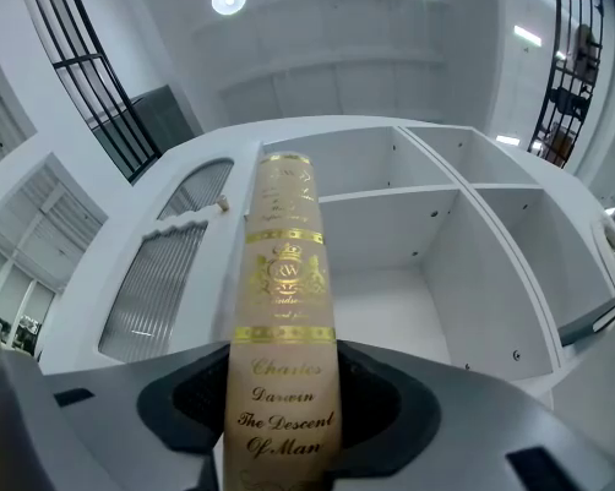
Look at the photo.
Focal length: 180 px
depth of the surface at [444, 246] (millimeters) ... 349
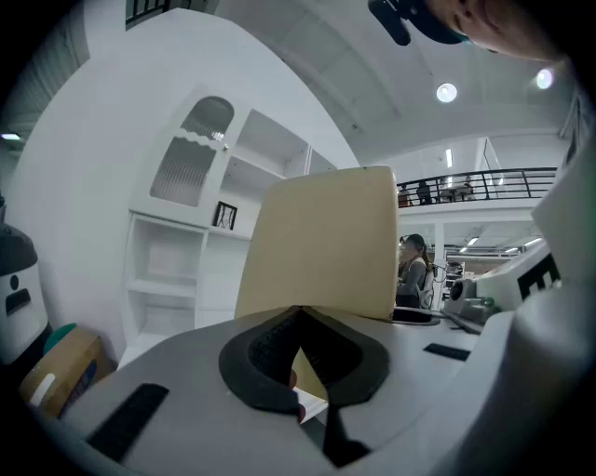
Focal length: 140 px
depth of the surface at [404, 160] (millimeters) ... 3317
